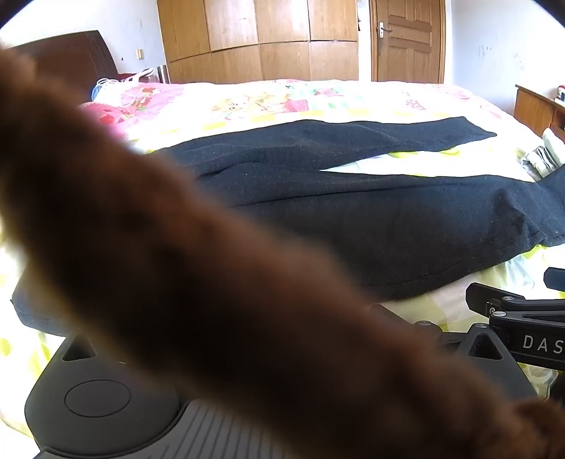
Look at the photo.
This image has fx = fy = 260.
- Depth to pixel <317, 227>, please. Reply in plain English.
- About 24.3 cm from the camera.
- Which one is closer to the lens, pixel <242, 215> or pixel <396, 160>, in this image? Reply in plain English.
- Looks like pixel <242, 215>.
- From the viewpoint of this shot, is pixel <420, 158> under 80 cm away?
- yes
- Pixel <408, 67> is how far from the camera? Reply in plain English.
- I'd estimate 220.5 cm.
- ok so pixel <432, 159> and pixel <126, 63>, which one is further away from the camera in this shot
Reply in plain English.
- Pixel <126, 63> sits farther back.
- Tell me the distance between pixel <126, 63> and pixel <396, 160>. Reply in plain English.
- Just about 189.5 cm.
